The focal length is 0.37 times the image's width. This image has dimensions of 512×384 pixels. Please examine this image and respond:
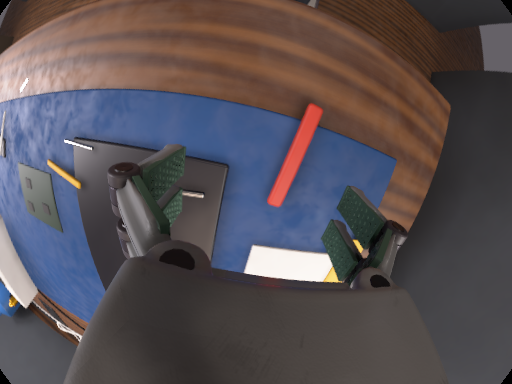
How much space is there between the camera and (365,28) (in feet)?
2.306

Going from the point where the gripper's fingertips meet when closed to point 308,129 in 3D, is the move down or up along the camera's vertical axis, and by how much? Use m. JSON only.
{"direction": "up", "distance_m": 0.083}

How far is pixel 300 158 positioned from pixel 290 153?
0.049 feet

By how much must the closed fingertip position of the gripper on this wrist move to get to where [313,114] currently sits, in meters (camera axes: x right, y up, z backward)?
(0.068, 0.102, -0.086)

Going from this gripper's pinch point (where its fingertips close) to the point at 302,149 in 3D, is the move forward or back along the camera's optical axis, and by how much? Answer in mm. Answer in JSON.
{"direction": "forward", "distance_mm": 102}

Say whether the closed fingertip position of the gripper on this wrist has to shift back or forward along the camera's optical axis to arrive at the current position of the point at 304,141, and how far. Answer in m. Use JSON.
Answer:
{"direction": "forward", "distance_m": 0.099}

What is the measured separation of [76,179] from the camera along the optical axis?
21.7cm

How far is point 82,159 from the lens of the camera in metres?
0.211

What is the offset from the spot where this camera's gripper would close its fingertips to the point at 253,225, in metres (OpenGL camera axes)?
(-0.008, -0.047, -0.154)

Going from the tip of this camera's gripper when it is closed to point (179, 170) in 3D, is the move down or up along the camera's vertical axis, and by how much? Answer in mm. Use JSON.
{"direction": "up", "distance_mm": 18}

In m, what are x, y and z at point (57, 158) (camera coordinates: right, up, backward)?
(-0.383, 0.065, -0.211)

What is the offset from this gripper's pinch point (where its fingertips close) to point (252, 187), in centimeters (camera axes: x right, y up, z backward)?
(-0.9, 1.1, -13.1)

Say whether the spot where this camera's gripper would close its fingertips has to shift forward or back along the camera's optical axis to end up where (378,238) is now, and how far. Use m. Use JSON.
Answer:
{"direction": "back", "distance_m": 0.043}

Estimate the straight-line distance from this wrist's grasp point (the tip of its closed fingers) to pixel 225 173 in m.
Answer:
0.123

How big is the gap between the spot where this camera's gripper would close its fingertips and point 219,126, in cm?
14.0

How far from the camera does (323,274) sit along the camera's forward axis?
1.090 ft

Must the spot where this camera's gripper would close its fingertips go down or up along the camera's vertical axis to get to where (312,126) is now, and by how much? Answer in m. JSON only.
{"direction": "up", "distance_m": 0.087}

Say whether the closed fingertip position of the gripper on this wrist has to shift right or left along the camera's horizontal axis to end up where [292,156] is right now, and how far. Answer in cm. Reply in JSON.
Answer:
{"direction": "right", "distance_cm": 4.2}

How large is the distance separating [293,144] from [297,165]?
0.028 metres

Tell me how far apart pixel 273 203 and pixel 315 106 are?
0.464 ft
